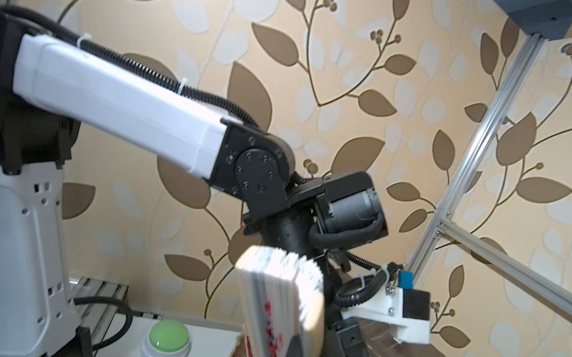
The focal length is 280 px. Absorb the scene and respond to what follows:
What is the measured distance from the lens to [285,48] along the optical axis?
619mm

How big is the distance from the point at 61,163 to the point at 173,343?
0.399 metres

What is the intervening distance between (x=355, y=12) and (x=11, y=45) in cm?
59.0

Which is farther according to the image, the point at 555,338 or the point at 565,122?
the point at 565,122

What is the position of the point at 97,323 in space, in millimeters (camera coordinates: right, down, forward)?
(-374, 271, 571)

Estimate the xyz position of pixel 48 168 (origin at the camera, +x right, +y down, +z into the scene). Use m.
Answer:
(-0.244, -0.008, 0.308)

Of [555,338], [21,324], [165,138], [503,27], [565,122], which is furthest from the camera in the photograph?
[503,27]

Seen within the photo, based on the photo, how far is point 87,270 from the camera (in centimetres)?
66.4

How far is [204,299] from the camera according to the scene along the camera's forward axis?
28.90 inches

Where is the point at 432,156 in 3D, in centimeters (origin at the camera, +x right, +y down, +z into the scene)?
(41.6, -5.6, 76.8)

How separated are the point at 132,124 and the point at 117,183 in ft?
1.474

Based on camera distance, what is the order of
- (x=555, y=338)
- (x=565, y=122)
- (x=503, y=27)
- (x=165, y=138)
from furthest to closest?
(x=503, y=27) > (x=565, y=122) > (x=555, y=338) > (x=165, y=138)

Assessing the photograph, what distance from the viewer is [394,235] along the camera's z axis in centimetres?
80.6

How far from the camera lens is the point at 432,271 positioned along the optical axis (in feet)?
2.569

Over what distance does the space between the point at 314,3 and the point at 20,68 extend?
526 millimetres

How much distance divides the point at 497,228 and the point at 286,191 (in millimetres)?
671

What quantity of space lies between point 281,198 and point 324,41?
19.37 inches

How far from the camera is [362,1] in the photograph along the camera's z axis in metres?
0.628

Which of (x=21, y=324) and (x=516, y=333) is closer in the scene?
(x=21, y=324)

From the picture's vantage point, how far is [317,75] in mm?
646

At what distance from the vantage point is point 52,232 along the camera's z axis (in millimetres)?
316

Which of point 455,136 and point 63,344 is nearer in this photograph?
point 63,344

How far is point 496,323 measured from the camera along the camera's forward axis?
580mm
